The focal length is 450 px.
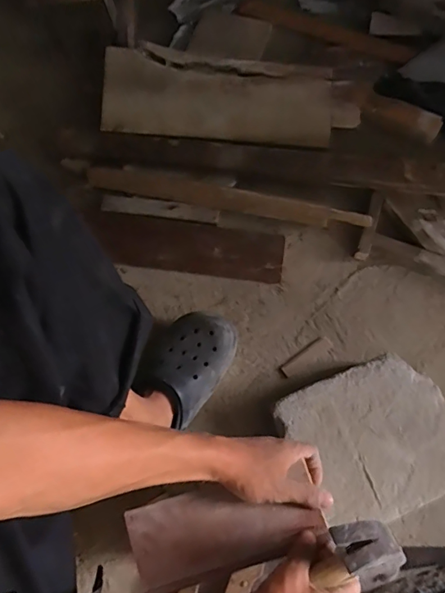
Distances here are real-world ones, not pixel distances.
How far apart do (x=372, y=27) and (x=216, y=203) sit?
0.52 metres

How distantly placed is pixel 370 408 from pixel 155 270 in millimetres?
408

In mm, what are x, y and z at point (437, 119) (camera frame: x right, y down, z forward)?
(385, -317, 823)

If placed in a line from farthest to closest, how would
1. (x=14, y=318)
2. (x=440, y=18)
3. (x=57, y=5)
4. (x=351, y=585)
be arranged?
(x=440, y=18) > (x=57, y=5) > (x=351, y=585) > (x=14, y=318)

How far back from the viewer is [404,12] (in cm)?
90.7

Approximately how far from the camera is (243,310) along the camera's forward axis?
763mm

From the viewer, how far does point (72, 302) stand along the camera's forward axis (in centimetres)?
38.6

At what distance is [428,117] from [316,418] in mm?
582

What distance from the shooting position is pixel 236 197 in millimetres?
806

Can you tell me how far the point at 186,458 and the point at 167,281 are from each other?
413 millimetres

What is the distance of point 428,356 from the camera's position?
2.408 feet

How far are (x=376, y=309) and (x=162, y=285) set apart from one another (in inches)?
14.33

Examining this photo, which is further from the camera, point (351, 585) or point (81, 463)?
point (351, 585)

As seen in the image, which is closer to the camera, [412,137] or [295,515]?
[295,515]

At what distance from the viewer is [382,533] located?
1.320 ft

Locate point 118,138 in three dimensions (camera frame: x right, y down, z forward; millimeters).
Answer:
(-189, -287, 826)

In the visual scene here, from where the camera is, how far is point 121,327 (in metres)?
0.49

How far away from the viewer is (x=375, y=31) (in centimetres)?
94.8

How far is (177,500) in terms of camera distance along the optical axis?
1.544ft

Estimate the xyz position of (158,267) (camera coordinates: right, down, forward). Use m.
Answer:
(-0.110, -0.050, 0.779)

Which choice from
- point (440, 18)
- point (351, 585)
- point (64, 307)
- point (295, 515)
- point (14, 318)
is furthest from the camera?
point (440, 18)

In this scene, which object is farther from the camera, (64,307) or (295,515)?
(295,515)

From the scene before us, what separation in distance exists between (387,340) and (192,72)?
1.913 ft
